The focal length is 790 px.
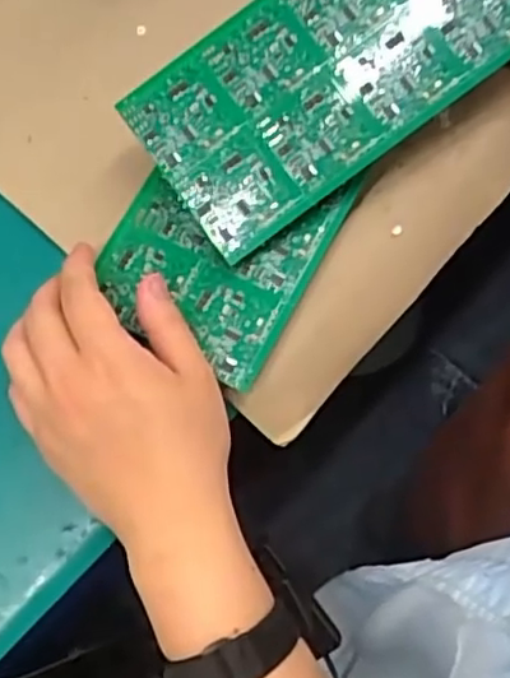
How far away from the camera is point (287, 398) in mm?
452

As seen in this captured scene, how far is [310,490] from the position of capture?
58.3cm

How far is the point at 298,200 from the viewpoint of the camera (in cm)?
43.0

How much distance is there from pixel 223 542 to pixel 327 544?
198mm

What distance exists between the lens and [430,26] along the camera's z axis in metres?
0.42

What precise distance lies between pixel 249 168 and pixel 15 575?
0.839 ft

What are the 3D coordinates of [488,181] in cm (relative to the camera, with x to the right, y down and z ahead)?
(14.2, -9.6, 47.7)

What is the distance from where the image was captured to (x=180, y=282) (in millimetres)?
445

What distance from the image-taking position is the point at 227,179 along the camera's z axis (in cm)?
43.2

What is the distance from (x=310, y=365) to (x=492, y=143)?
175 mm

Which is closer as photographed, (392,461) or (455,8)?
(455,8)

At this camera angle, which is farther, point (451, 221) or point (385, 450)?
point (385, 450)

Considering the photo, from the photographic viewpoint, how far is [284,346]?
0.44 metres

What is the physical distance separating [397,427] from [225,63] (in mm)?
299

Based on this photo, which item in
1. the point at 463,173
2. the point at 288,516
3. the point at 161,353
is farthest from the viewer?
the point at 288,516

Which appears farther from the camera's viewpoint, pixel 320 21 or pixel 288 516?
pixel 288 516

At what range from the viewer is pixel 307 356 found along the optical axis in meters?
0.45

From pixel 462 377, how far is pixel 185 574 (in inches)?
11.24

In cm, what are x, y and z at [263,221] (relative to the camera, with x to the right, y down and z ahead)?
(0.5, -6.5, 43.0)

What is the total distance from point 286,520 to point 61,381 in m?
0.24

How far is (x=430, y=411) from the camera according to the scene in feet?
1.95

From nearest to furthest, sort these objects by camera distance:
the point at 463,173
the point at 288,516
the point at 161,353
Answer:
the point at 161,353
the point at 463,173
the point at 288,516

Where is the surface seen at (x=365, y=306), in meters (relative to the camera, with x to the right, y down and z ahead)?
(0.064, -0.019, 0.460)
